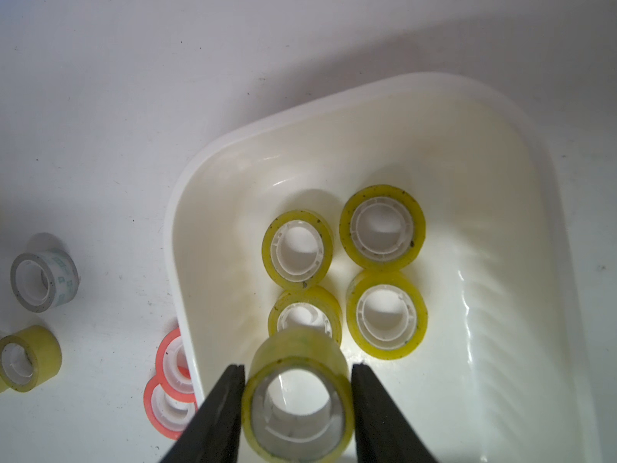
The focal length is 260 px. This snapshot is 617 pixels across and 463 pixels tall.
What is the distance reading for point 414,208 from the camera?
0.153 metres

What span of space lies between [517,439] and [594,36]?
0.214m

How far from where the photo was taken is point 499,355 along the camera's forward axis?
6.58 inches

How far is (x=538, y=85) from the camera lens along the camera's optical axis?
0.154m

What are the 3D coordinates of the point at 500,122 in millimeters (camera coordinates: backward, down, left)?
(-110, -41, -77)

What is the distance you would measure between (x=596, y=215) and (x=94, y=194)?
33.9 centimetres

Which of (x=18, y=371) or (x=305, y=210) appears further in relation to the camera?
(x=18, y=371)

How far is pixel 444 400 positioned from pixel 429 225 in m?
0.109

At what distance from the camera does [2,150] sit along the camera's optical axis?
0.680ft

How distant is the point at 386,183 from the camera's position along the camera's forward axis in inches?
6.63

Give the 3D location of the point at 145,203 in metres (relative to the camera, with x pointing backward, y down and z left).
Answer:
(-0.194, -0.020, 0.127)

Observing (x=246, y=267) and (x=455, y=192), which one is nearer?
(x=455, y=192)

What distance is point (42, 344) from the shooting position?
0.209m

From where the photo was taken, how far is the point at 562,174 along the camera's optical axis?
157 millimetres

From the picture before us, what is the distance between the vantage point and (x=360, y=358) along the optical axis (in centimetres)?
18.2

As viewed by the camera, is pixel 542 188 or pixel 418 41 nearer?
pixel 542 188

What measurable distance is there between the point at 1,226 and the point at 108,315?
0.127 m
